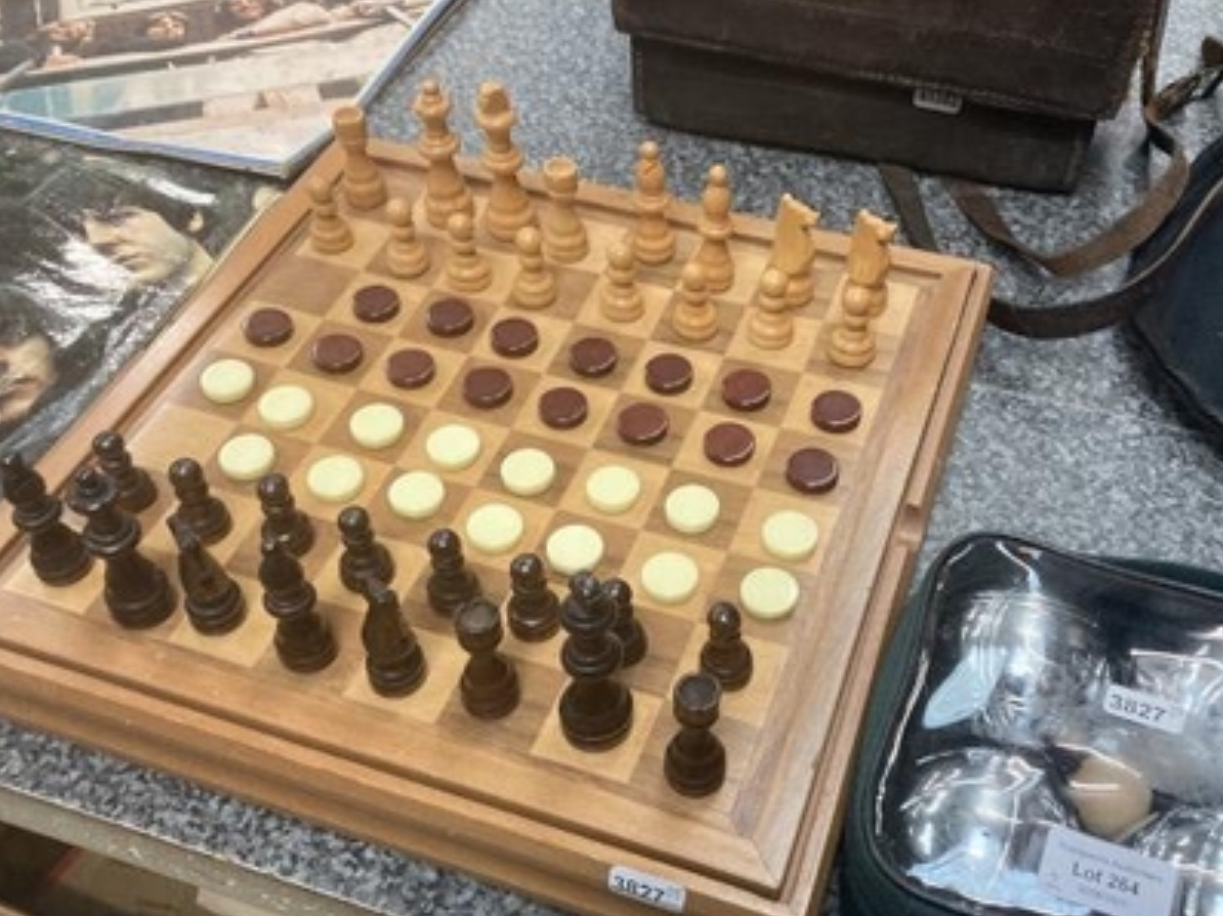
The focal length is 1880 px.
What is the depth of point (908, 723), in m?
0.651
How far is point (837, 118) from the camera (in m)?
0.917
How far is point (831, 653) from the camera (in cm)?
68.9
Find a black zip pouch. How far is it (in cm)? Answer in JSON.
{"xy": [1116, 806], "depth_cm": 63.3}
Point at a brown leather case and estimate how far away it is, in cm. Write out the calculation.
Position in the image: (895, 59)
Opposite edges: (631, 53), (1147, 66)
Size in pixels = √((1147 - 631)² + (66 - 53)²) = 516 px
True size ≈ 24.0 cm
Depth = focal length · true size / size in pixels = 1880 · 24.0 / 516 = 87.4 cm
